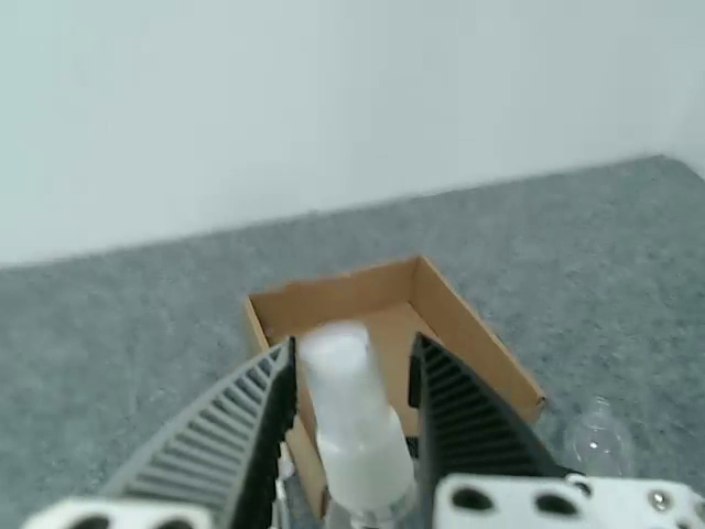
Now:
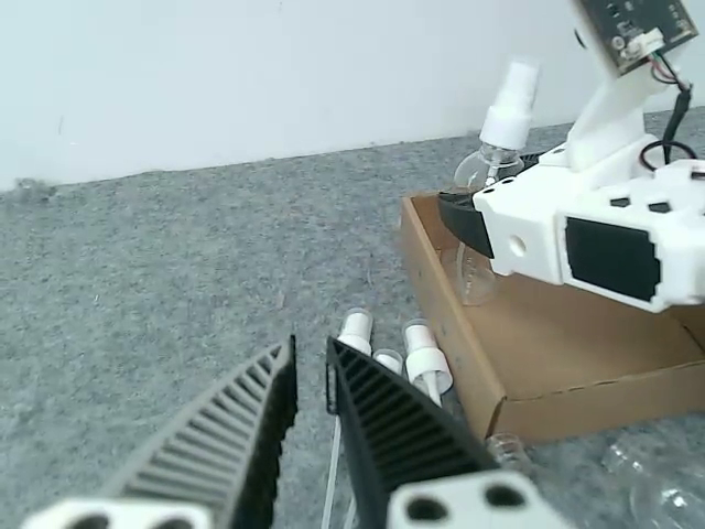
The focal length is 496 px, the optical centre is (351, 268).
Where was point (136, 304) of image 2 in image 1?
out of view
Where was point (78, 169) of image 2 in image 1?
out of view
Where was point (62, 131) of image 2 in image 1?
out of view
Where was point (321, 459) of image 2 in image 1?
out of view
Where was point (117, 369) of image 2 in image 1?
out of view
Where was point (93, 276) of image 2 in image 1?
out of view
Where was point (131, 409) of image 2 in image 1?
out of view
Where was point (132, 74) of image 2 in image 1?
out of view
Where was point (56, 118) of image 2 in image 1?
out of view
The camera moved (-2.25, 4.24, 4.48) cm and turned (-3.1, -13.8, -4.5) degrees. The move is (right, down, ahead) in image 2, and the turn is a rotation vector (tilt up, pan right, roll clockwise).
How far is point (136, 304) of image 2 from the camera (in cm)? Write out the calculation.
Match in image 1: out of view, so can't triangulate
Depth ≈ 32.0 cm
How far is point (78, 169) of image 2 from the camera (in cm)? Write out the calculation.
Match in image 1: out of view, so can't triangulate
Depth ≈ 48.7 cm
